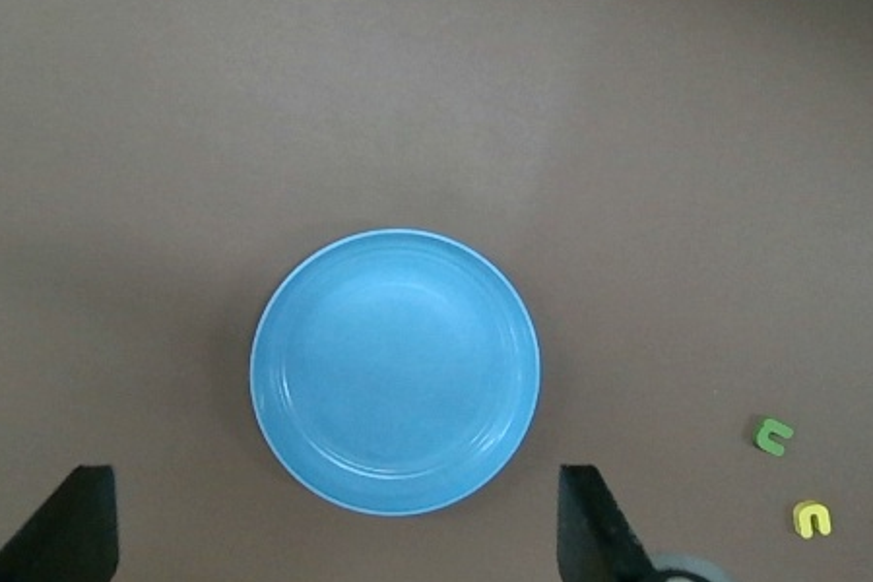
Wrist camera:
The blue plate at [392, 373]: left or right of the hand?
right

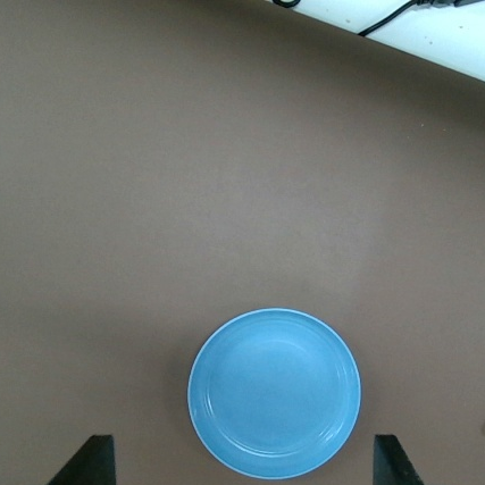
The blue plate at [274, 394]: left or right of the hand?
right

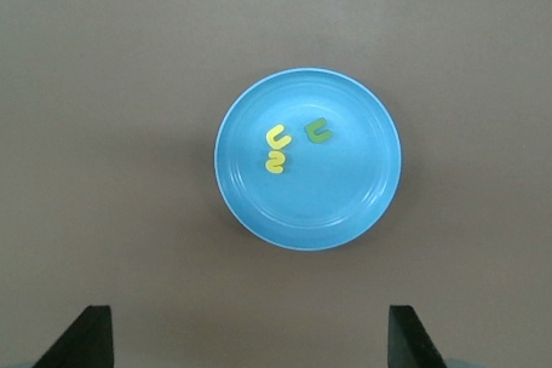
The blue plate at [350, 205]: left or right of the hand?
right

